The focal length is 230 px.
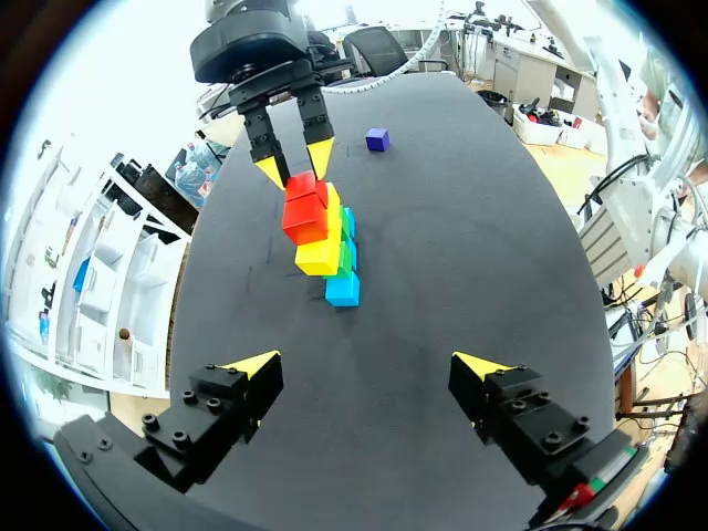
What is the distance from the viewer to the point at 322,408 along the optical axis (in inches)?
8.70

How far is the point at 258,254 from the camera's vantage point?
12.81 inches

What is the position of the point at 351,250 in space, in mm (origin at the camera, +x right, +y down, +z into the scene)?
(-15, -23, 264)

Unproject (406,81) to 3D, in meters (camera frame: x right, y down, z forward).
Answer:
(0.122, -0.551, 0.505)

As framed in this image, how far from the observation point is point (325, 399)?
225 millimetres

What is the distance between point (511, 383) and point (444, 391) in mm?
170

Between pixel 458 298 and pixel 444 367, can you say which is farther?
pixel 458 298

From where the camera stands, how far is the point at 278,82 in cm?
13.4

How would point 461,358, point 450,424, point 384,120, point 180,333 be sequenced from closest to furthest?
point 461,358 → point 450,424 → point 180,333 → point 384,120

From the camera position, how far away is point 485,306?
0.762 feet

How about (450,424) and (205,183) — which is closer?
(450,424)

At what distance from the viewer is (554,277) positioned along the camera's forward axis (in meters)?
0.22

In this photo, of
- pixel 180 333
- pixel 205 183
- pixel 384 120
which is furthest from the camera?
pixel 205 183

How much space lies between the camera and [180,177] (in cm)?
140.6

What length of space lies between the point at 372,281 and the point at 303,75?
0.23 metres

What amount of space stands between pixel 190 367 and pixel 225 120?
5.209 feet

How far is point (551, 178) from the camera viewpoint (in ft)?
3.73

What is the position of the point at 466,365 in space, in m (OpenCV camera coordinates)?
(0.044, 0.042, 0.089)

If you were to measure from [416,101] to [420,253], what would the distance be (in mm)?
418

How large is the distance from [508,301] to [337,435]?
24.1 centimetres

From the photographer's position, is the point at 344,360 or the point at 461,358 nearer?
the point at 461,358

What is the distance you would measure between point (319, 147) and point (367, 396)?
0.797ft

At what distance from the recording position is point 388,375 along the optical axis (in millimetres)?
225
